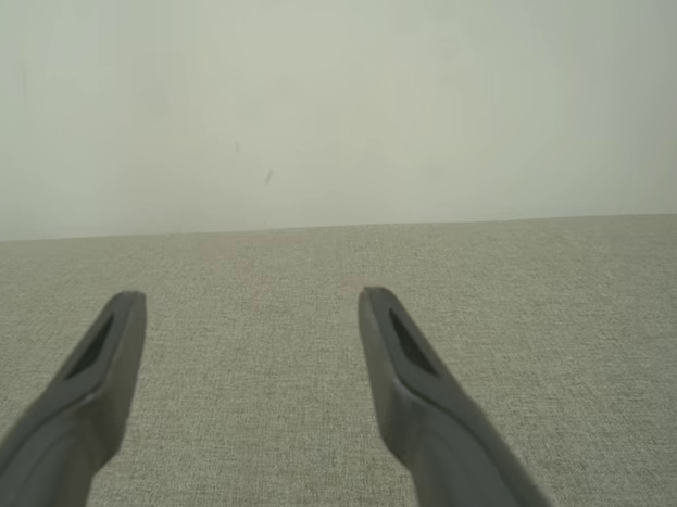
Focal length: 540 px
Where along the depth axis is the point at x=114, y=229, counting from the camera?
about 62.5 centimetres

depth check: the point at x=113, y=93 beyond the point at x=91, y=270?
yep

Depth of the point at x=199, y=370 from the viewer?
about 27.6 centimetres

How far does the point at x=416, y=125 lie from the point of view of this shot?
about 57.0 centimetres

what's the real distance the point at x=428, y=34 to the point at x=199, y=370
about 40.7 centimetres

